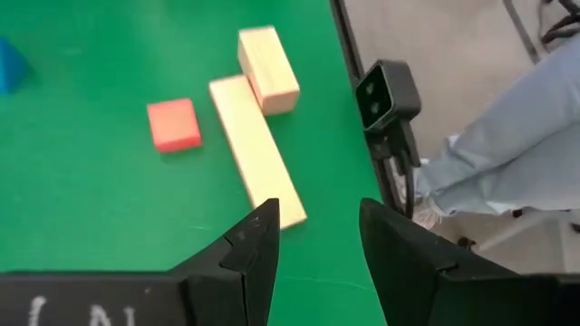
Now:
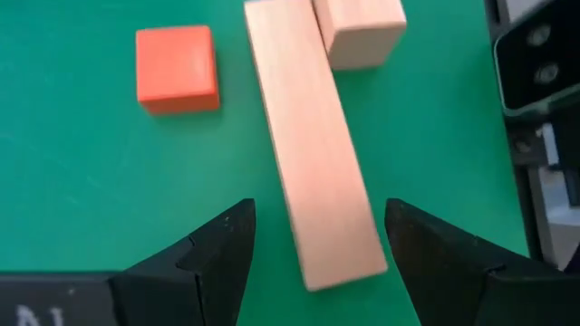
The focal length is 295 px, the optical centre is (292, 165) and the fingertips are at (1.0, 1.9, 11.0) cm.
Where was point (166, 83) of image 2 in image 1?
[171, 134]
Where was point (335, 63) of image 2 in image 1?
[266, 113]
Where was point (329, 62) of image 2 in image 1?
[262, 112]
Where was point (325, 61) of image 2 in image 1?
[260, 112]
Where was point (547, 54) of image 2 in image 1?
[374, 98]
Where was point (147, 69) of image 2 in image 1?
[158, 126]
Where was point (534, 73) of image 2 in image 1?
[370, 107]
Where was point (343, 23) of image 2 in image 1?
[266, 93]
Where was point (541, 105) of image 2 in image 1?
[377, 124]
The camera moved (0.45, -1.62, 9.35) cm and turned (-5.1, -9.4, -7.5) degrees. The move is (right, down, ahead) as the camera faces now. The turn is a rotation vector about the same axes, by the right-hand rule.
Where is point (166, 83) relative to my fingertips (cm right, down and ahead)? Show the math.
Same point in image 1: (171, 134)
Lens distortion: small
With the camera's turn undone = (171, 134) rotated by (5.1, 9.4, 7.5) degrees = (229, 97)
Disparity in x = 229 - 166 = 63 px
Pixels from centre = 229 - 292 = -63 px
Depth = (focal length * move right - pixels from centre * move ahead) / disparity = (295 * 0.45 - (-63) * 9.35) / 63 = (132.75 - (-589.05)) / 63 = 721.8 / 63 = 11.5 cm
Right of the camera = (x - centre x) * depth / focal length = (166 - 292) * 11.5 / 295 = -4.9 cm
Down from the camera = (y - centre y) * depth / focal length = (83 - 165) * 11.5 / 295 = -3.2 cm
From the fingertips = (right, down, depth) - fingertips = (-4.9, -3.2, 11.5) - (1.0, 1.9, 11.0) = (-5.9, -5.1, 0.5) cm
Is that point where the fingertips would close? no
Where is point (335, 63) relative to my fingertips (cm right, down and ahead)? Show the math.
Same point in image 1: (266, 113)
Lens distortion: small, but the point shifts too little to triangulate reliably
Depth by eye ~ 13.3 cm
Right of the camera = (x - centre x) * depth / focal length = (335 - 292) * 13.3 / 295 = 1.9 cm
Down from the camera = (y - centre y) * depth / focal length = (63 - 165) * 13.3 / 295 = -4.6 cm
From the fingertips = (right, down, depth) - fingertips = (1.9, -4.6, 13.3) - (1.0, 1.9, 11.0) = (0.9, -6.5, 2.3) cm
Is that point where the fingertips would close? no
